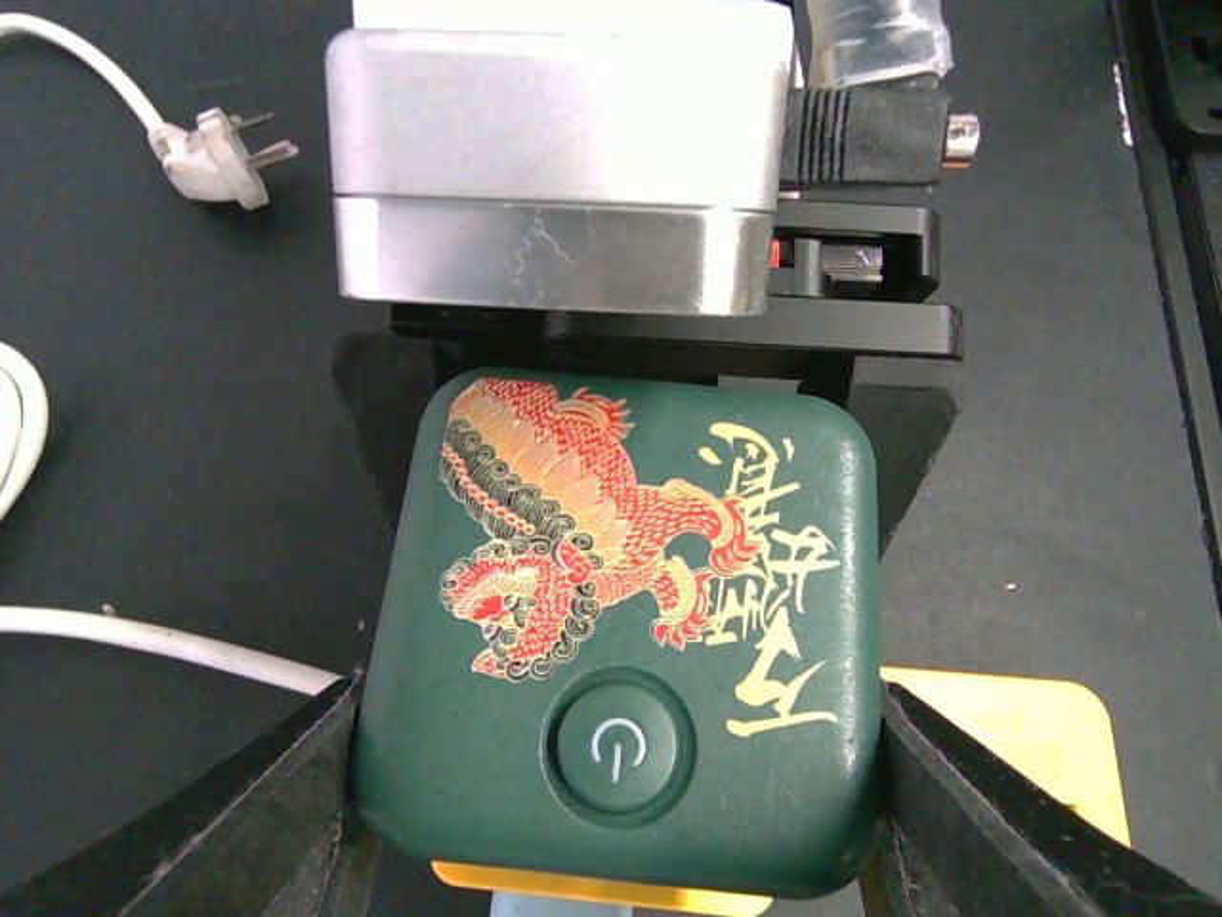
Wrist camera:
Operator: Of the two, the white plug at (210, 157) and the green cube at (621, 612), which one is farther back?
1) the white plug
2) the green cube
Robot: 1)
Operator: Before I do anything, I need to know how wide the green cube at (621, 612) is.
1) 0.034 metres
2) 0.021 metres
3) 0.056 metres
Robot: 3)
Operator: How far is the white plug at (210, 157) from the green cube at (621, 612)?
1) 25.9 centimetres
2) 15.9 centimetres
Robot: 1)
